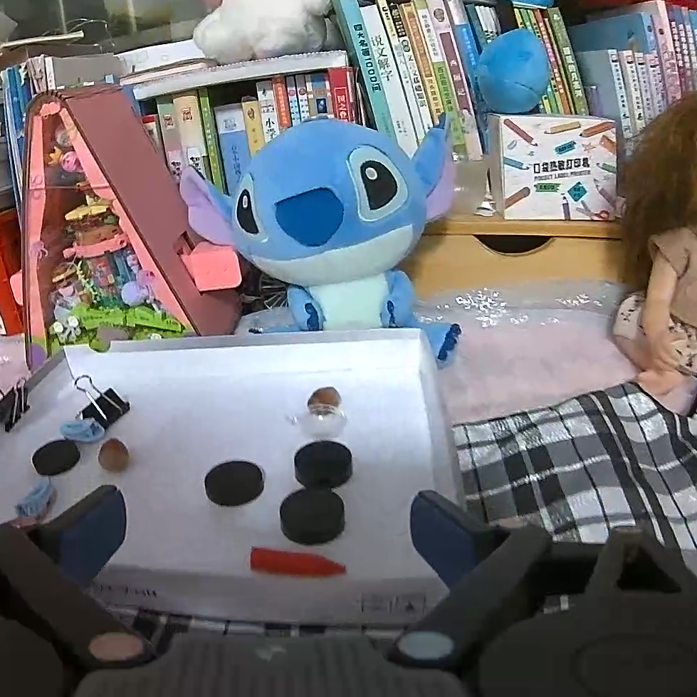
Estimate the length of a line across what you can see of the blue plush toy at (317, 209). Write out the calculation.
True size ≈ 15.9 cm
Opposite edges: (315, 120), (322, 330)
Size in the image = √((322 - 315)² + (330 - 120)²) = 210 px
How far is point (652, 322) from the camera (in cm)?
33.7
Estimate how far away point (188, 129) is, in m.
0.476
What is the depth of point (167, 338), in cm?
42.0
